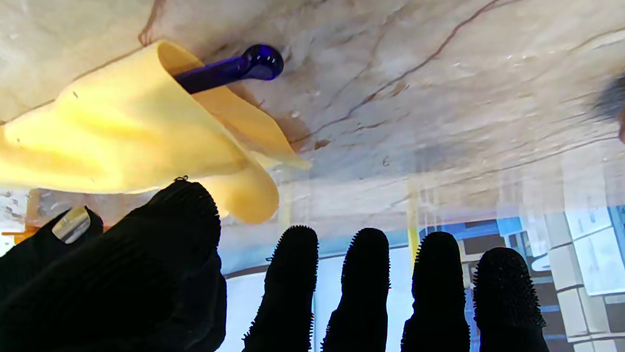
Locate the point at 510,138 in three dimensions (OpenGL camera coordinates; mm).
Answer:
(93, 17, -158)

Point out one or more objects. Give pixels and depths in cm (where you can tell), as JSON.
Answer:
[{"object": "dark blue glass rod", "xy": [235, 71]}, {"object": "cloth", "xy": [111, 132], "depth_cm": 11.7}]

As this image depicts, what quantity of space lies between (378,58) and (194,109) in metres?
0.054

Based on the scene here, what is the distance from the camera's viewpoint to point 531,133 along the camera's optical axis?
15.2 cm

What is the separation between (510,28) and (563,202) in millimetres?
289

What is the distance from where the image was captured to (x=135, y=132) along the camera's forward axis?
0.383ft

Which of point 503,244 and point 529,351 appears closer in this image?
point 529,351

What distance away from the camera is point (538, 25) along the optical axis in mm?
87

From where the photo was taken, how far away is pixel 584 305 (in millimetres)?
312

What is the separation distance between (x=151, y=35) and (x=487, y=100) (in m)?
0.108

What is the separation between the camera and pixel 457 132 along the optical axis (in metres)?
0.150

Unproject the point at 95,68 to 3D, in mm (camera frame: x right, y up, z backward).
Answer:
(-61, 30, -105)

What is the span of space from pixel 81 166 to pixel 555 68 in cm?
16.5

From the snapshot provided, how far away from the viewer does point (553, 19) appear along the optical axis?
0.085 m

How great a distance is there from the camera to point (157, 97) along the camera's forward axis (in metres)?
0.102

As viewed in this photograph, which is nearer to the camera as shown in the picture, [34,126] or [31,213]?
[34,126]

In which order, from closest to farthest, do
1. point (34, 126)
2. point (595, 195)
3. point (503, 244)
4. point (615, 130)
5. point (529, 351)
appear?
1. point (529, 351)
2. point (34, 126)
3. point (615, 130)
4. point (595, 195)
5. point (503, 244)

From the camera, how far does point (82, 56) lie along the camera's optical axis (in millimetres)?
100
